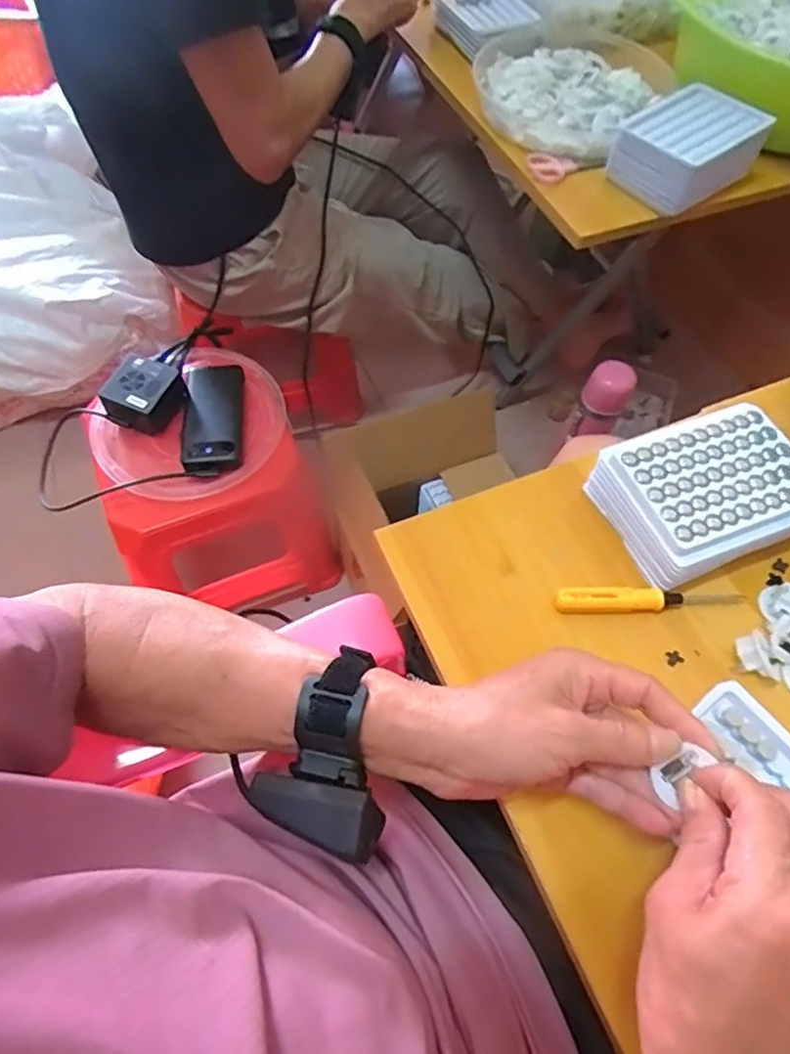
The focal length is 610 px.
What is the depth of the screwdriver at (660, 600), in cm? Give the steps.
Opposite edges: (553, 600), (743, 600)
Actual size parallel to the image plane ~ 12.9 cm
Size in pixels = 743 - 553 = 190 px
Distance = focal length * actual size / size in pixels = 610 * 12.9 / 190 = 41.4 cm
